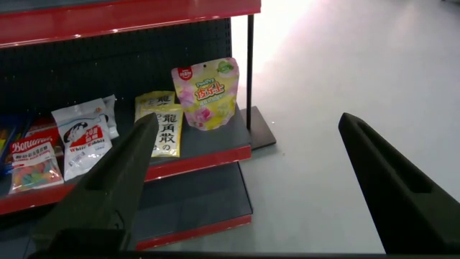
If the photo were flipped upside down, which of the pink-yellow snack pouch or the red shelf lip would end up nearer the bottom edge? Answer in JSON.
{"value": "the red shelf lip"}
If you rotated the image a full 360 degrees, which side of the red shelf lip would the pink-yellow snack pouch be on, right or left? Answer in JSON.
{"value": "right"}
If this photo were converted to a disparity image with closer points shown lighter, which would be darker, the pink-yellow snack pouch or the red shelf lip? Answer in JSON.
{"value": "the pink-yellow snack pouch"}
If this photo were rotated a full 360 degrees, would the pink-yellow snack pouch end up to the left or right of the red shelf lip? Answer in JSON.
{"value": "right"}
